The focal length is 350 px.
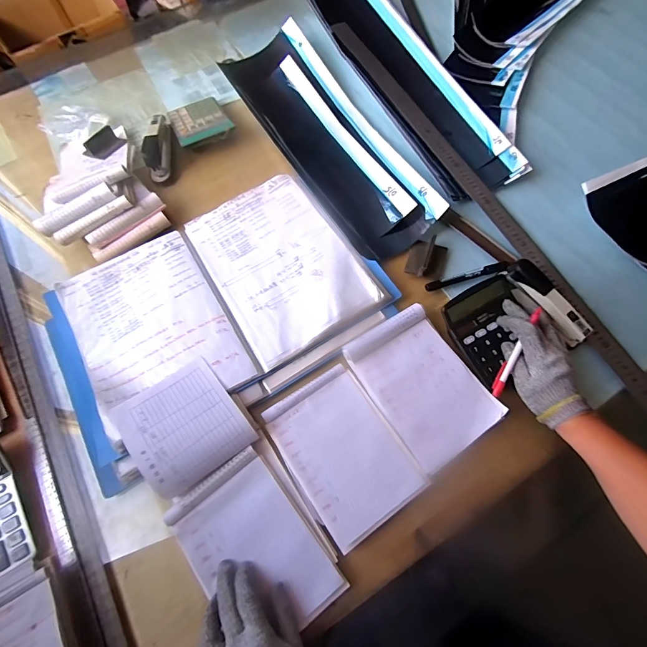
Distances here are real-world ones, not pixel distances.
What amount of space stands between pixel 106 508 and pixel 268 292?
0.364 m

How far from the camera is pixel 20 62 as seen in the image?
1.220m

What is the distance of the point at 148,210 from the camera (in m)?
0.606

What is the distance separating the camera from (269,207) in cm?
61.7

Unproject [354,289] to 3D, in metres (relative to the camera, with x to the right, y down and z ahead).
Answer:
(0.048, -0.052, 0.543)

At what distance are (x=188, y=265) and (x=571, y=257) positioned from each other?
0.637 m

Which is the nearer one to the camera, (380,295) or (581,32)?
(380,295)

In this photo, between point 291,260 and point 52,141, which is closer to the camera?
point 291,260

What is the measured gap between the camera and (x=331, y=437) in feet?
1.576

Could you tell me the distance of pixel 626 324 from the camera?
1.825 feet

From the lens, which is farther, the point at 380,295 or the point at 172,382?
the point at 380,295

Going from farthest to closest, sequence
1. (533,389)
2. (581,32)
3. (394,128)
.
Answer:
1. (581,32)
2. (394,128)
3. (533,389)

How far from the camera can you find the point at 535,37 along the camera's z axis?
2.460ft

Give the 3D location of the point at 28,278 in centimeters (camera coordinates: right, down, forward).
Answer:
(-51.8, -7.9, 61.8)

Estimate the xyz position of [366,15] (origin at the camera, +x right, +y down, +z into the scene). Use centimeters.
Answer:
(10.5, -74.9, 85.4)

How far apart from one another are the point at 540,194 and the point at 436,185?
0.667 feet

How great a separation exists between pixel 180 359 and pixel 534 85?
2.935ft

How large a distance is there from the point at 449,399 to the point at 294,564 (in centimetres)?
28.6

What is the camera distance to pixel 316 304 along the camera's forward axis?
1.759 feet

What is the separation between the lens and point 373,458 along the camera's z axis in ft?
1.551

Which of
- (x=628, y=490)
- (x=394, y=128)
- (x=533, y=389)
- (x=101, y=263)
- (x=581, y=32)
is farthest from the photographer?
(x=581, y=32)

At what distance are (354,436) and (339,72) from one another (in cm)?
73.5

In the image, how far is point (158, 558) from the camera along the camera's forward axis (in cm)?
44.6
